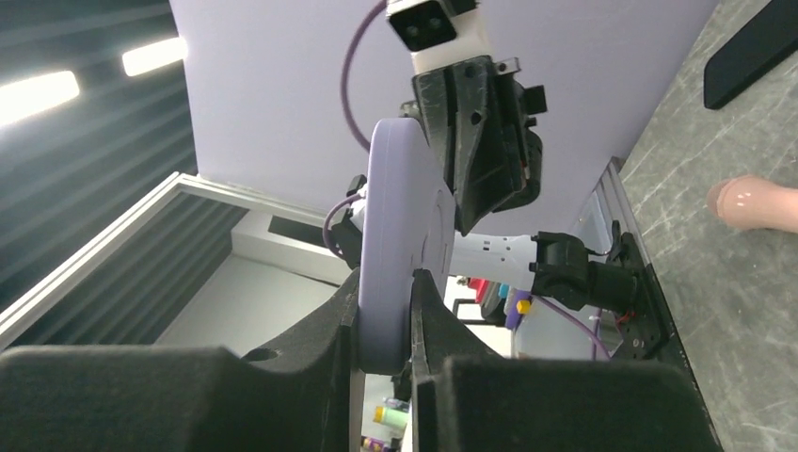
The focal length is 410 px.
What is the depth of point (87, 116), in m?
2.197
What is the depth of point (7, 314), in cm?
64.5
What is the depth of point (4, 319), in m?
0.640
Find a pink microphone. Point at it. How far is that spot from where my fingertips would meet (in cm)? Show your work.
Where the fingertips would meet: at (390, 275), depth ~ 14.9 cm
Pink microphone: at (752, 202), depth ~ 34.3 cm
Ahead = object depth - fingertip depth = 34.3 - 14.9 = 19.4 cm
Right of the fingertips ~ 30.0 cm
Down from the fingertips ~ -3.7 cm
Total distance = sqrt(ahead**2 + right**2 + down**2) = sqrt(19.4**2 + 30.0**2 + (-3.7)**2) = 35.9 cm
